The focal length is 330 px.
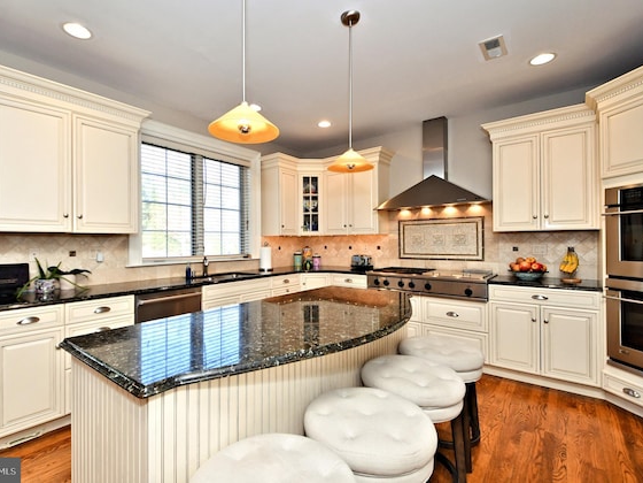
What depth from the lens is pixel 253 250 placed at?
4.35m

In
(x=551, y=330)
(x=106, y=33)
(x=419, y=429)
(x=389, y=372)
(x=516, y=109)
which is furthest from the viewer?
(x=516, y=109)

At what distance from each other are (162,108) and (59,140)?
1.23 m

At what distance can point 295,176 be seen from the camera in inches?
181

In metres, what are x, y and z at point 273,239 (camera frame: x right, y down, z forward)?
(-0.68, -0.02, 4.69)

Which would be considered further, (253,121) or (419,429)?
(253,121)

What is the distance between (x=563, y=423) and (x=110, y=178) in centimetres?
390

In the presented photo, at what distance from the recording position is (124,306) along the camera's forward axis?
2.49m

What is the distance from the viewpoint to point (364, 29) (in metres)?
2.24

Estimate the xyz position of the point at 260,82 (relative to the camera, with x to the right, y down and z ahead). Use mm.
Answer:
(-550, -1414, 2931)

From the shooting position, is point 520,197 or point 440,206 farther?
point 440,206

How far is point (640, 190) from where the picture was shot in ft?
7.94

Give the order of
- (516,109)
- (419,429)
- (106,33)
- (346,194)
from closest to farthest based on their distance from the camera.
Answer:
(419,429) < (106,33) < (516,109) < (346,194)

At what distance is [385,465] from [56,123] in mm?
2993

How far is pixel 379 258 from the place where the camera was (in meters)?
4.54

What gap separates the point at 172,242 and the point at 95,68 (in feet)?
5.46

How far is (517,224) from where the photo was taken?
3293 mm

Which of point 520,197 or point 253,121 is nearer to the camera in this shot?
point 253,121

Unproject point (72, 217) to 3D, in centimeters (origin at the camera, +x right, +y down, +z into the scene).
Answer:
(-191, -18, 248)

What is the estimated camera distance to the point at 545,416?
2.47m

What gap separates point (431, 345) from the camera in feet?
6.43

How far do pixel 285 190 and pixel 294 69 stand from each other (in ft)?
6.13

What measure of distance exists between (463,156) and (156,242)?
3503 mm
